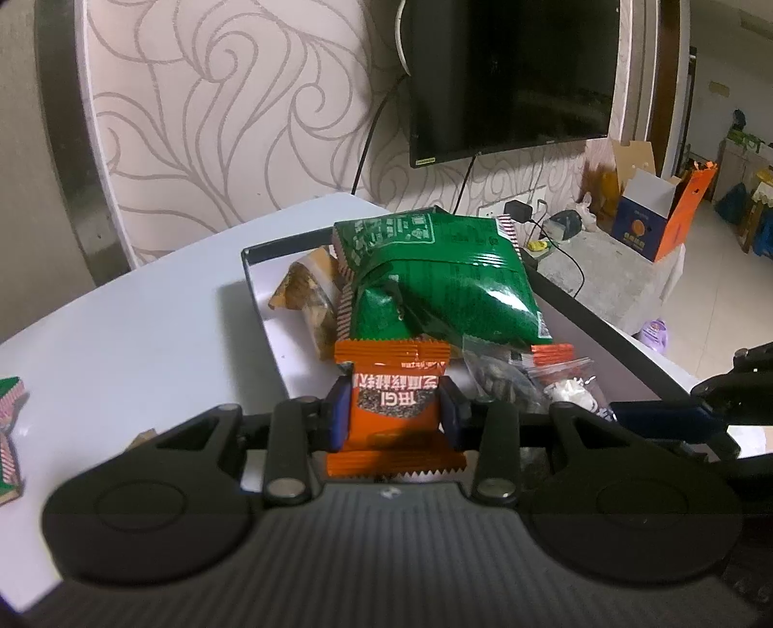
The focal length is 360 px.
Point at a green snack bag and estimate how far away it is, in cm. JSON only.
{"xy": [430, 271], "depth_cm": 18.1}
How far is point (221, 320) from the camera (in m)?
0.253
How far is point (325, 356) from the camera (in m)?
0.213
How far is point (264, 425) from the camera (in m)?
0.094
